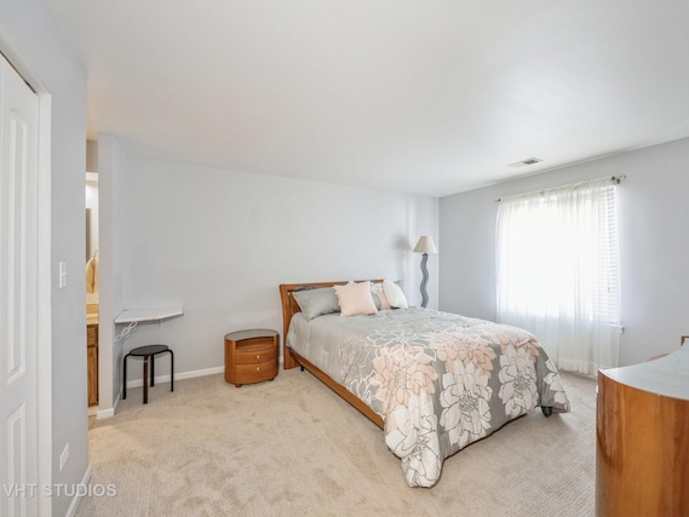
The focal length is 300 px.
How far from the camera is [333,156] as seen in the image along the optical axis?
3332 millimetres

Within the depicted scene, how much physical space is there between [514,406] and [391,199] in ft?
11.3

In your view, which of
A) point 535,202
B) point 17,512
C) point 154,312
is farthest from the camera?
point 535,202

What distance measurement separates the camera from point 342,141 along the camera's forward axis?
2.91 m

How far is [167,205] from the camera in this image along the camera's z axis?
336 cm

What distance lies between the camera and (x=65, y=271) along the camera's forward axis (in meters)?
1.49

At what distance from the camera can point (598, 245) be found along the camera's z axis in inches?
137

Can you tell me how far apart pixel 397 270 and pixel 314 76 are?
3.69 metres

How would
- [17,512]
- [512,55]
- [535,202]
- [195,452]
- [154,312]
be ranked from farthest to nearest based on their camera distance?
[535,202] > [154,312] > [195,452] > [512,55] > [17,512]

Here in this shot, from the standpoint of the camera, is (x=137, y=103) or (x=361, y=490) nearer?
(x=361, y=490)

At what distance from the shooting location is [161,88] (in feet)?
6.48

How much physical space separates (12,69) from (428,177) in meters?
3.96

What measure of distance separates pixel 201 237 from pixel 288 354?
5.87ft

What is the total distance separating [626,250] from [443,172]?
2.08 metres

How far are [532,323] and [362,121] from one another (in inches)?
137

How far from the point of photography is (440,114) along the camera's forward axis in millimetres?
2403

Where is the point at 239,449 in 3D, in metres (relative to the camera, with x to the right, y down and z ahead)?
(-0.78, 1.41, 2.18)

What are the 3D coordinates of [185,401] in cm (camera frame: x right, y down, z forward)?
(-156, 140, 288)

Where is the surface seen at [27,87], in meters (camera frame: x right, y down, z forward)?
(-1.33, -0.72, 1.21)

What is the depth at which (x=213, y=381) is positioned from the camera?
11.0ft

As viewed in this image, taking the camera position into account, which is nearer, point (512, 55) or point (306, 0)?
point (306, 0)

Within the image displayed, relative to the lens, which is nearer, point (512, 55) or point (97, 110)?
point (512, 55)

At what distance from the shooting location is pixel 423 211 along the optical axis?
5447mm
